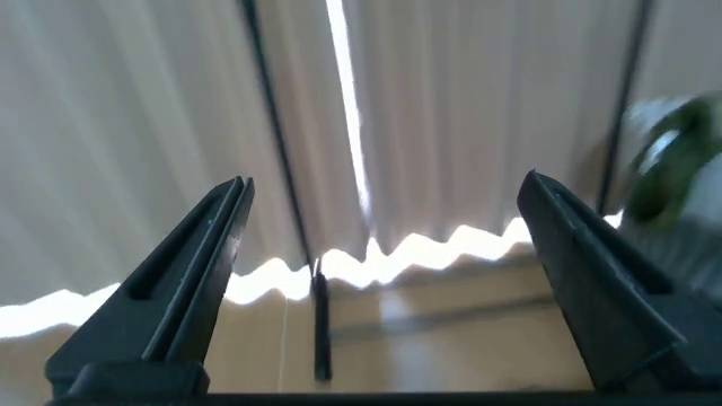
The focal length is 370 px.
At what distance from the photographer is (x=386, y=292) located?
3.684 feet

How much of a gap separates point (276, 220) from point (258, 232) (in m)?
0.083

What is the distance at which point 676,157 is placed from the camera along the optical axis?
2.143 feet

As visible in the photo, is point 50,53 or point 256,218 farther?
point 256,218

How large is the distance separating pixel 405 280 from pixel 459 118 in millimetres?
508

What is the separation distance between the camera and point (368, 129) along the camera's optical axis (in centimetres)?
99.4

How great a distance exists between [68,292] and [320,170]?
91.7 cm

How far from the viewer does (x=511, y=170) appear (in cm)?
107.9

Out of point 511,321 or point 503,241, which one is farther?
point 503,241

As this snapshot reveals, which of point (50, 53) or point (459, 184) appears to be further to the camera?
point (459, 184)

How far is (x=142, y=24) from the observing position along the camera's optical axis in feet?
2.667

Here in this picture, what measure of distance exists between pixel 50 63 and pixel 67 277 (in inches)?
26.35

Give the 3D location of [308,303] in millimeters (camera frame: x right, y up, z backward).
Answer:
(-146, -311, -1135)

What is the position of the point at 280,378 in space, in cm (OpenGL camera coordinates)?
(-19.3, -44.8, -93.8)

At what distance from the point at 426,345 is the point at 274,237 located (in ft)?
1.782

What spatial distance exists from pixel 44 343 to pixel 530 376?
55.10 inches

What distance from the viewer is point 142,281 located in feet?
0.466

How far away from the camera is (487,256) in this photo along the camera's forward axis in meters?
1.170

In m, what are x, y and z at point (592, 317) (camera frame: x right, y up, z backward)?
(0.098, -0.047, -0.151)

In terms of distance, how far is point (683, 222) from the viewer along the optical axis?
703 mm

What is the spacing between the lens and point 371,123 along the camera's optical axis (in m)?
0.989
